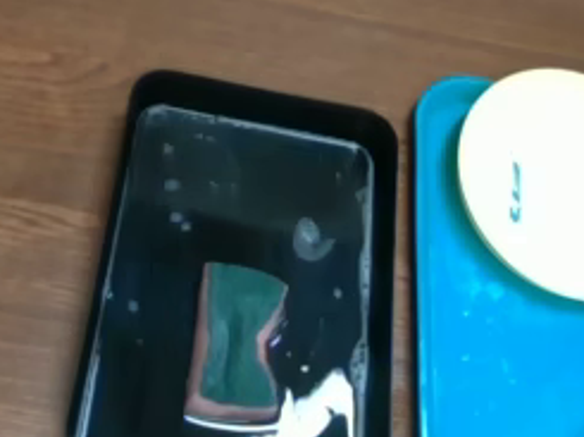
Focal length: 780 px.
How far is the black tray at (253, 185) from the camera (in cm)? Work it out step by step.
True size ≈ 19.1 cm
Opposite edges: (100, 264), (389, 313)
Size in the image = √((389 - 100)² + (313 - 264)²) = 293 px
Depth = focal length × true size / size in the image = 780 × 19.1 / 293 = 50.8 cm
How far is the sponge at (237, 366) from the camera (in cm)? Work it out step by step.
True size ≈ 9.8 cm
Opposite edges: (230, 421), (250, 267)
Size in the image = √((250 - 230)² + (421 - 267)²) = 155 px
Depth = focal length × true size / size in the image = 780 × 9.8 / 155 = 49.3 cm
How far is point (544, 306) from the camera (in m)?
0.546
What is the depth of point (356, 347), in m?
0.501
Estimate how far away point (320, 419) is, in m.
0.478
